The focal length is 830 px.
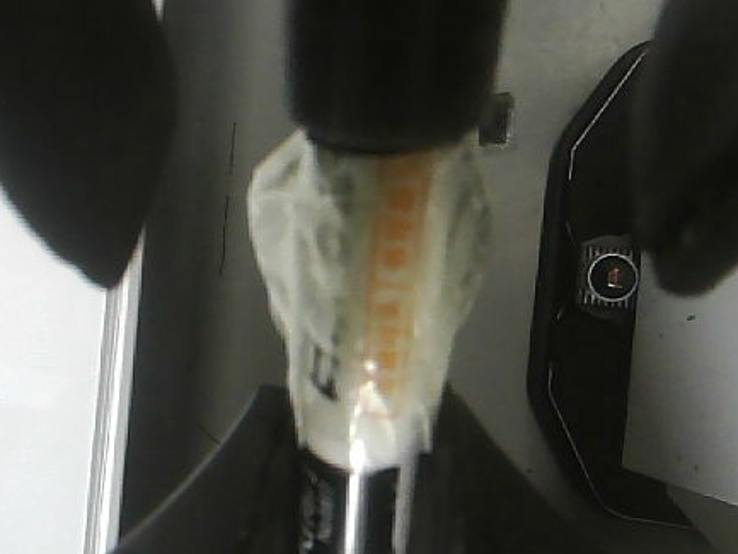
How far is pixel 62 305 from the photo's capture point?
1.258ft

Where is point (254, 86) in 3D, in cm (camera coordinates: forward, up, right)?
(108.6, 24.9, -14.9)

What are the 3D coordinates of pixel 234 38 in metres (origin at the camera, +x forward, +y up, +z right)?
(1.088, 0.312, -0.176)

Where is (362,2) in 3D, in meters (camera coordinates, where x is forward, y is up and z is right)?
(0.069, 0.023, -0.001)

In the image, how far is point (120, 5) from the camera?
7.2 cm

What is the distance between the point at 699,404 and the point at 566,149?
1.224ft

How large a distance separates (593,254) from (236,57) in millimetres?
534

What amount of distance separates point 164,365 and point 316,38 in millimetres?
1089

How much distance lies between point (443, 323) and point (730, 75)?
1.73 inches

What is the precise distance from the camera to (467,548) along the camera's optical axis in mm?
85

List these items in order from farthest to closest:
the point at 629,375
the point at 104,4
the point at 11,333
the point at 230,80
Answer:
the point at 230,80, the point at 629,375, the point at 11,333, the point at 104,4

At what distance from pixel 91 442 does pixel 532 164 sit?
0.751 meters

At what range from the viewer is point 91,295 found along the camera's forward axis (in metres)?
0.396

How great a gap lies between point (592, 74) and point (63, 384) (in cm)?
81.5

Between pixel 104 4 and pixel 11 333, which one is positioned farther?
pixel 11 333

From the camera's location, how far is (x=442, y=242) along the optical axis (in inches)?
3.53

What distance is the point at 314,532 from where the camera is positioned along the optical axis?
10.9cm

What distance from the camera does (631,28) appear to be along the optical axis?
3.334ft

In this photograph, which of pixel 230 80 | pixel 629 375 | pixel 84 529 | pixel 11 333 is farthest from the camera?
pixel 230 80

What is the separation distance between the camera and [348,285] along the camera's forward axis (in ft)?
0.292

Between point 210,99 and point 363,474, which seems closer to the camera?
point 363,474

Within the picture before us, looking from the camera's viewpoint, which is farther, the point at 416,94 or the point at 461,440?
the point at 461,440

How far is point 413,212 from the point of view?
84mm
